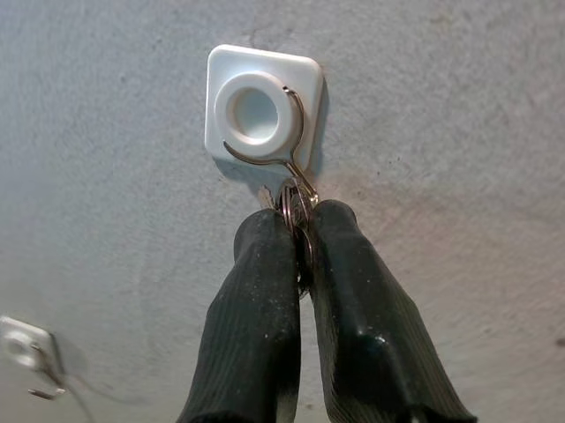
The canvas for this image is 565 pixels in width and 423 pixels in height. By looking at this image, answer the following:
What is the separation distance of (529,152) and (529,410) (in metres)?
0.109

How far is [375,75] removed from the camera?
11.3cm

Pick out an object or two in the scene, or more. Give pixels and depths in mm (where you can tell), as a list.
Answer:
- white hook [262, 110]: 123 mm
- key ring [295, 207]

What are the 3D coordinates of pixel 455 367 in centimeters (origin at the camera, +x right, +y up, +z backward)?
(7.2, -6.8, -14.8)

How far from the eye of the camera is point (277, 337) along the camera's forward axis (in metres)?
0.056

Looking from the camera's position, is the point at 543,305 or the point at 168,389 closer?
the point at 543,305

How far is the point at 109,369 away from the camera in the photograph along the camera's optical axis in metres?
0.231

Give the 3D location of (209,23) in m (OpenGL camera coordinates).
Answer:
(-0.025, 0.063, -0.123)

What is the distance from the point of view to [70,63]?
0.150 m

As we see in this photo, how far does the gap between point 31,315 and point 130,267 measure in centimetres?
10.6

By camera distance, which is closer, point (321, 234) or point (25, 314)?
point (321, 234)

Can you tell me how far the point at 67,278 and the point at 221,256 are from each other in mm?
107

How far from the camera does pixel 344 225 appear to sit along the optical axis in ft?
0.299

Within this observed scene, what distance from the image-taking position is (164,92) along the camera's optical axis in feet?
0.459

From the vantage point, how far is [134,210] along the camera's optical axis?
171 mm

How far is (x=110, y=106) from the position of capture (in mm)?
152

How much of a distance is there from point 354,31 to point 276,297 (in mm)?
88

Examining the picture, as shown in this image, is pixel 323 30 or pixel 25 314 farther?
pixel 25 314
